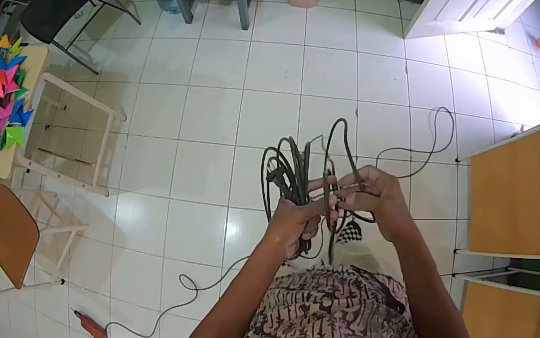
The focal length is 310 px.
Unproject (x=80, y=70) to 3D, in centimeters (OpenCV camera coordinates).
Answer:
(-120.4, -58.4, 160.8)

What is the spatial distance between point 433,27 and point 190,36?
4.681 ft

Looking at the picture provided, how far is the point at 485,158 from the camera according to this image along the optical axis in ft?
3.28

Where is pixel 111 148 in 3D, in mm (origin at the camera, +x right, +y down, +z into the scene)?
(-864, -93, 1518)

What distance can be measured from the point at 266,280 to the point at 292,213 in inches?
4.58

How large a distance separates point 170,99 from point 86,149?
59.6 centimetres

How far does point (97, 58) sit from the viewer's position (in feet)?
5.33

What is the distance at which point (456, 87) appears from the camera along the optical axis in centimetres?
153.0

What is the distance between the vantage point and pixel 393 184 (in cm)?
45.4

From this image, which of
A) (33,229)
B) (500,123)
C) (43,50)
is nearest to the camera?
(43,50)

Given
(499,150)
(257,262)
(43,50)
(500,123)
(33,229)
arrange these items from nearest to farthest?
(257,262)
(43,50)
(499,150)
(33,229)
(500,123)

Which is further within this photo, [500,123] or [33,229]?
[500,123]

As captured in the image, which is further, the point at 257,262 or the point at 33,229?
the point at 33,229

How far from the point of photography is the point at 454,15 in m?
1.37

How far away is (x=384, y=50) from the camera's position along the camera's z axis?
1563 mm

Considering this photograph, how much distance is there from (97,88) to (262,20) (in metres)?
1.07

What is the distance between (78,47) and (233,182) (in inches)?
55.10

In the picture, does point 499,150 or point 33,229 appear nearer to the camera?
point 499,150

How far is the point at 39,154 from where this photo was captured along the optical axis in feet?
4.73

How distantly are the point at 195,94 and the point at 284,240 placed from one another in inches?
50.56

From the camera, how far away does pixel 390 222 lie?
1.405 feet

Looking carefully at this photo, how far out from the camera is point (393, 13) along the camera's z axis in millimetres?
1612

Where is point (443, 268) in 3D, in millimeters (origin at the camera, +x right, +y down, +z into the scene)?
(899, 548, 1380)
